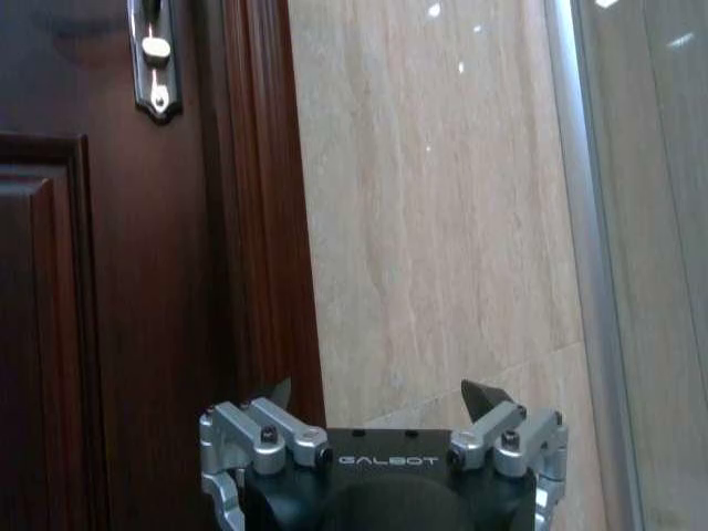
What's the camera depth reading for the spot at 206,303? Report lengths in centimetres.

Roughly 39.6 cm.

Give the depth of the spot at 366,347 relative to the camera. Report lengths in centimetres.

I'd estimate 39.4 cm.

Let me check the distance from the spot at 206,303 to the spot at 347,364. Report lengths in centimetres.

They're about 16.4 cm apart.

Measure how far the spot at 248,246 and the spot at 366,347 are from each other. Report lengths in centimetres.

That's roughly 14.9 cm.

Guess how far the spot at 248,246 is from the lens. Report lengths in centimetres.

It's roughly 34.2 cm from the lens.

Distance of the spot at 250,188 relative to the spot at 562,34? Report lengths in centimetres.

Just about 59.2 cm.

